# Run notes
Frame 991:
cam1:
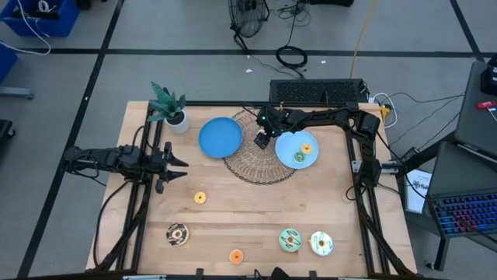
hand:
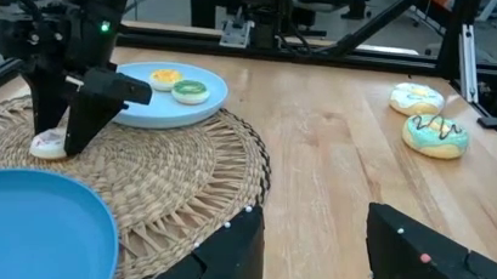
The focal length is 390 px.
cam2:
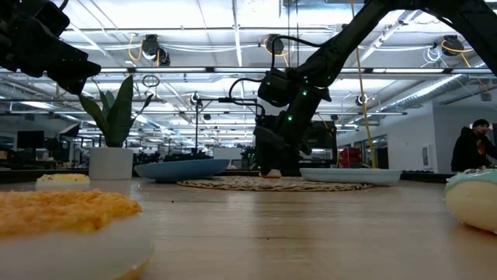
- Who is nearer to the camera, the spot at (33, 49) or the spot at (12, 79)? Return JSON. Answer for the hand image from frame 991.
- {"estimate": "spot at (33, 49)"}
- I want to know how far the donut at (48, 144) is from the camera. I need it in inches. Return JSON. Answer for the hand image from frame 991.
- {"estimate_in": 15.9}
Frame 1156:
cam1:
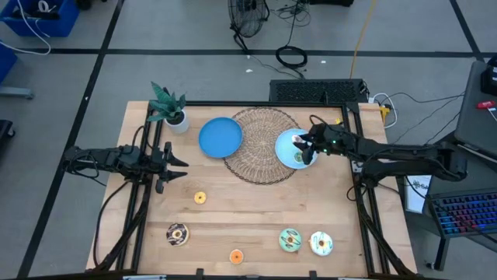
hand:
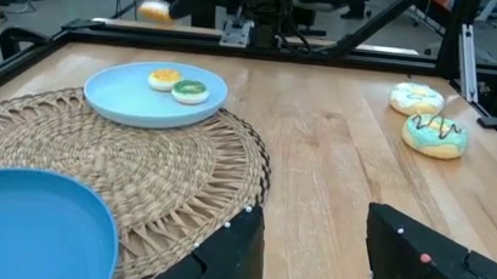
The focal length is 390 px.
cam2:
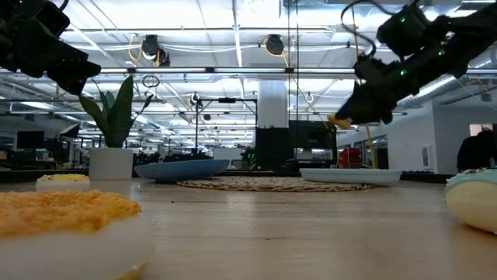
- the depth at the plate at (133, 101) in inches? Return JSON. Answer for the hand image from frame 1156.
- {"estimate_in": 20.9}
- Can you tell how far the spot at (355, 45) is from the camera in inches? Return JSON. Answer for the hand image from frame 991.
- {"estimate_in": 28.9}
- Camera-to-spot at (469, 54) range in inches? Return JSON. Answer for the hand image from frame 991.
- {"estimate_in": 26.7}
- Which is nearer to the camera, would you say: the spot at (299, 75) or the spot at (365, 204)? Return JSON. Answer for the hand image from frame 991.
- {"estimate": "spot at (365, 204)"}
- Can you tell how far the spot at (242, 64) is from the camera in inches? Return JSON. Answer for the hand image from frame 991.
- {"estimate_in": 28.1}
